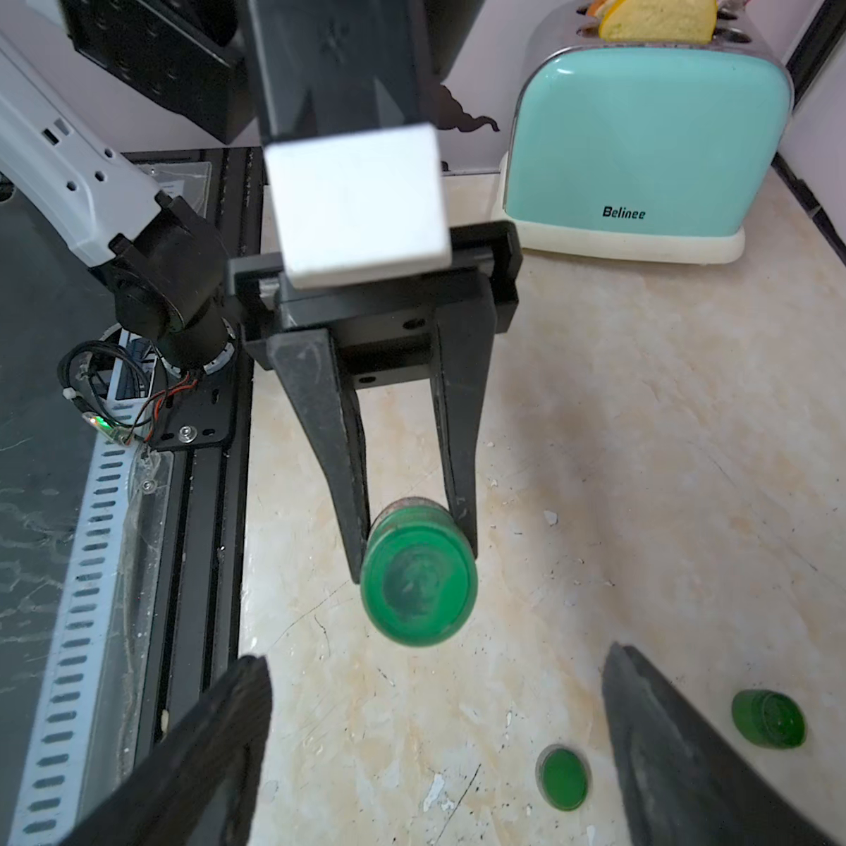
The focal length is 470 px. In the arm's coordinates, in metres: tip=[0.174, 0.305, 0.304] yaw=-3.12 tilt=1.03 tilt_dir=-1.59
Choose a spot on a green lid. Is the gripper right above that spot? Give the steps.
Green lid: pixel (420, 583)
Spot straight below the gripper: (402, 715)
Error right in the image ≈ -0.001 m
Error up in the image ≈ 0.025 m
Image right, in the arm's axes = (cos(yaw), sin(yaw)) = (cos(-3.12), sin(-3.12)) = (-1.000, -0.022)
Image up, in the arm's axes = (-sin(yaw), cos(yaw)) = (0.022, -1.000)
Move = error right · image right + error up · image up = -0.001 · (-1.000, -0.022) + 0.025 · (0.022, -1.000) = (0.002, -0.025) m
Goal = tip + move = (0.174, 0.305) + (0.002, -0.025) = (0.176, 0.280) m
Distance to move = √(0.002² + (-0.025)²) = 0.025 m
Lined up (within 0.02 m)? 0.025 ≥ 0.02, so no
